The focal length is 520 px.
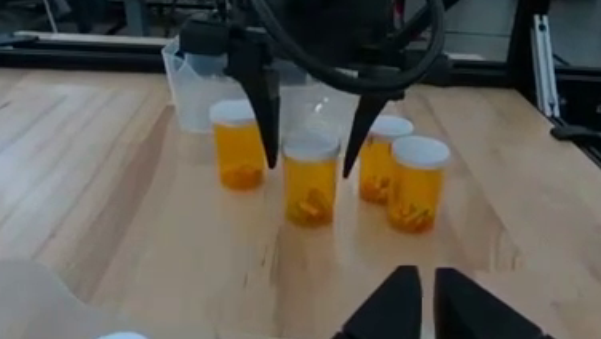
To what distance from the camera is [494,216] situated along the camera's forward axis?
432mm

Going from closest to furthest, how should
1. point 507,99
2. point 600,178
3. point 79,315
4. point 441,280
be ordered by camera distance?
1. point 441,280
2. point 79,315
3. point 600,178
4. point 507,99

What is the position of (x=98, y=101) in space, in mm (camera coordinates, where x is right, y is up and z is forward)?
(-232, 78, 658)

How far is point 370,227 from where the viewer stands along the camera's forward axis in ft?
1.371

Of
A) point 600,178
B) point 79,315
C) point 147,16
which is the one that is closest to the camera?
point 79,315

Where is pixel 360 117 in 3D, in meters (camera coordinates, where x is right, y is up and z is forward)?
(0.043, 0.036, 0.364)

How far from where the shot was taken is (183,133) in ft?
1.898

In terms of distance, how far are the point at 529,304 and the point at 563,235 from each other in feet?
0.342

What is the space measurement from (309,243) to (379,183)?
8.8 centimetres

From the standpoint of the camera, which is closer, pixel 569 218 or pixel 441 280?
pixel 441 280

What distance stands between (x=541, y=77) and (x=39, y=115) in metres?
0.604

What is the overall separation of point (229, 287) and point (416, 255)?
139 mm

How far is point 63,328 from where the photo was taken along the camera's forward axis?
32.2 cm

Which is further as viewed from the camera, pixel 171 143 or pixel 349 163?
pixel 171 143

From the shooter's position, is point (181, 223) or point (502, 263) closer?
point (502, 263)

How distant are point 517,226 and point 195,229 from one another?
26.4 cm

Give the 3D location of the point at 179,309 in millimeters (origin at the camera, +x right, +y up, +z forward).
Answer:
(-74, -88, 336)

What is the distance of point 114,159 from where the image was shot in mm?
521

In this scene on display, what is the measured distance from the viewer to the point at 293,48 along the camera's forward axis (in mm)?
294

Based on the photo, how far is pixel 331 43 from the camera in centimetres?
30.7

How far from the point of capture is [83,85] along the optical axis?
70.2cm

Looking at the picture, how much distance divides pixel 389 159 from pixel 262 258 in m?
0.132

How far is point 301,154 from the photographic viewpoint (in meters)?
0.382
